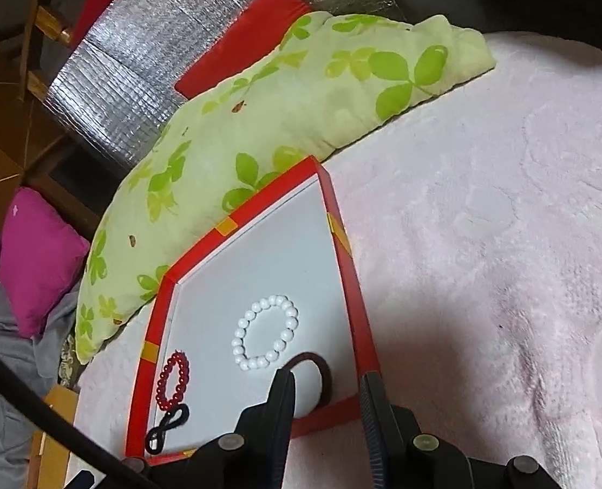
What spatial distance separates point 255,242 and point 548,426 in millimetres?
319

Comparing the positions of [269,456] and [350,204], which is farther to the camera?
[350,204]

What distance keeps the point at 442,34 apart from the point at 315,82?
0.160 meters

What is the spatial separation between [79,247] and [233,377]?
76.9 cm

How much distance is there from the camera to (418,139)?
0.310 m

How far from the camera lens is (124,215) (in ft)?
1.643

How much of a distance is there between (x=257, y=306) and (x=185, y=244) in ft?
0.705

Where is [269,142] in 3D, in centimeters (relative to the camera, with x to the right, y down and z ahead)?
(-3.8, -12.1, 37.8)

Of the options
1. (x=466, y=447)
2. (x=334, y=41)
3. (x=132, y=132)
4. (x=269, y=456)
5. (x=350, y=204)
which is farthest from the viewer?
(x=132, y=132)

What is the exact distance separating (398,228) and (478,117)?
151mm

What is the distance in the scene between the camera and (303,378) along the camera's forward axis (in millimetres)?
211

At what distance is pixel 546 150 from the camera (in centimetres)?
20.2

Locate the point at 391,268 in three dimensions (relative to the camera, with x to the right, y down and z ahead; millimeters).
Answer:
(64, 17, 230)

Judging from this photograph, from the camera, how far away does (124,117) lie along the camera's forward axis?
914 mm

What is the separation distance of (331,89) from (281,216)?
156 mm

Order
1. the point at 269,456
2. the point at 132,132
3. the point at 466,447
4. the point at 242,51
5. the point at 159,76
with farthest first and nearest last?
the point at 132,132, the point at 159,76, the point at 242,51, the point at 466,447, the point at 269,456

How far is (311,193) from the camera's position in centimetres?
35.3

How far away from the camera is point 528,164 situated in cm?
20.6

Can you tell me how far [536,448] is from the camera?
0.332 ft

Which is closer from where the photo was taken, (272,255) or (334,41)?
(272,255)

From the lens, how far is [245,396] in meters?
0.234

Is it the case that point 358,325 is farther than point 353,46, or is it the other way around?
point 353,46

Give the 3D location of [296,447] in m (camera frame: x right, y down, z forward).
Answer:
(-0.005, 0.127, 0.182)
